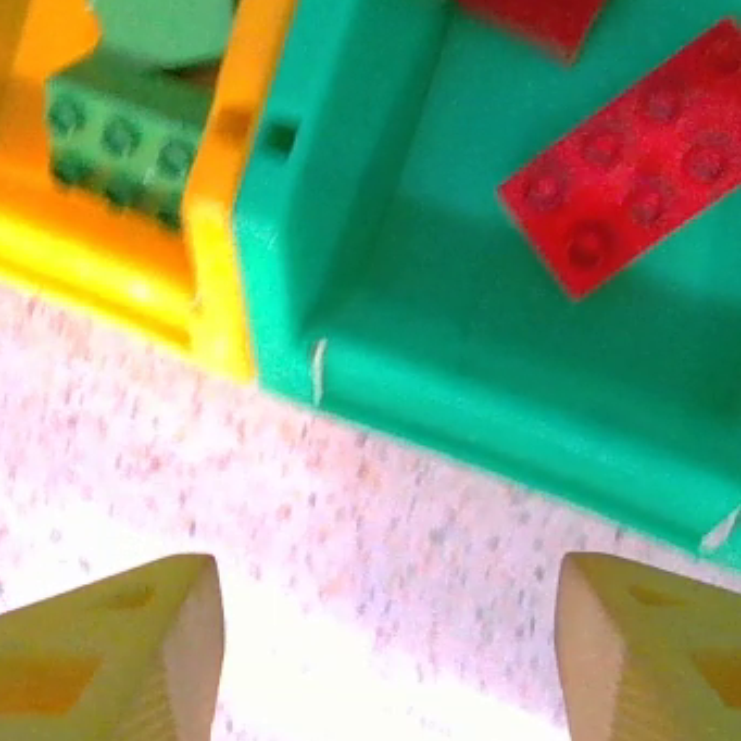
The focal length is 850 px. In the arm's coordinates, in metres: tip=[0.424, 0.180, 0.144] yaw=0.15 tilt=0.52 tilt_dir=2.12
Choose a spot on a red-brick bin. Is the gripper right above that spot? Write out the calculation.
Red-brick bin: pixel (546, 381)
Going straight down, the gripper lands at: (479, 444)
Offset right in the image ≈ 0.014 m
Offset up in the image ≈ 0.014 m
Image right, in the arm's axes = (cos(yaw), sin(yaw)) = (cos(0.15), sin(0.15)) = (0.989, 0.149)
Image up, in the arm's axes = (-sin(yaw), cos(yaw)) = (-0.149, 0.989)
Move = offset right × image right + offset up × image up = 0.014 × (0.989, 0.149) + 0.014 × (-0.149, 0.989) = (0.012, 0.016) m
Target = tip + move = (0.424, 0.180) + (0.012, 0.016) = (0.436, 0.196) m
Length of the move = √(0.012² + 0.016²) = 0.02000 m
Lined up (within 0.02 m)? 0.02000 ≥ 0.02, so no
